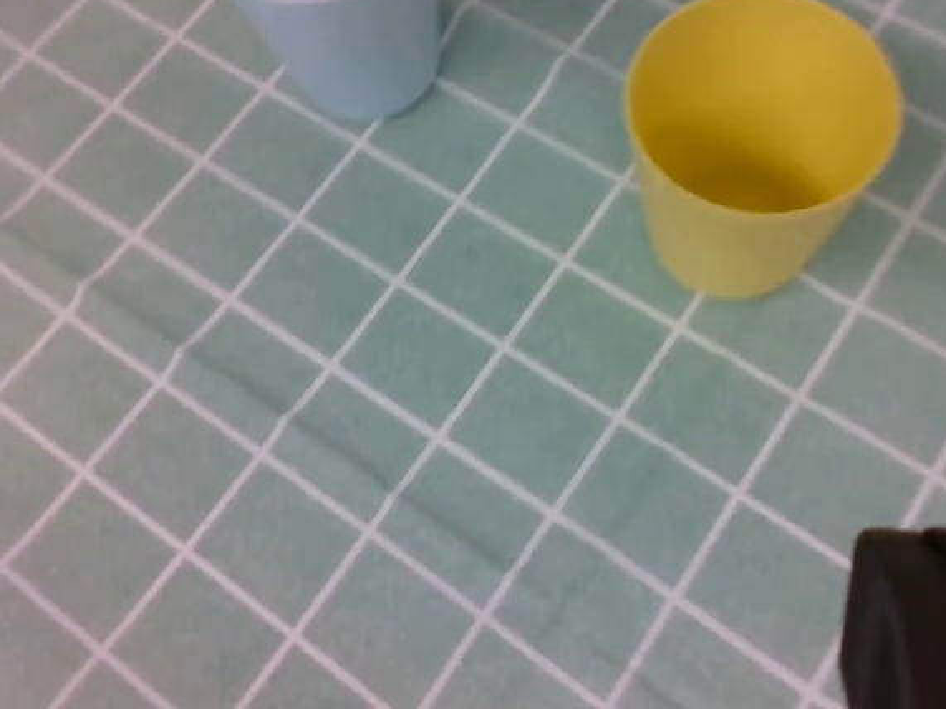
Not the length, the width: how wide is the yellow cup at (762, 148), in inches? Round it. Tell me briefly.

In reality, the yellow cup at (762, 148) is 3 in wide.

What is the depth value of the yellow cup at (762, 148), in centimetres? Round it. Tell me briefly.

The yellow cup at (762, 148) has a depth from the camera of 35 cm.

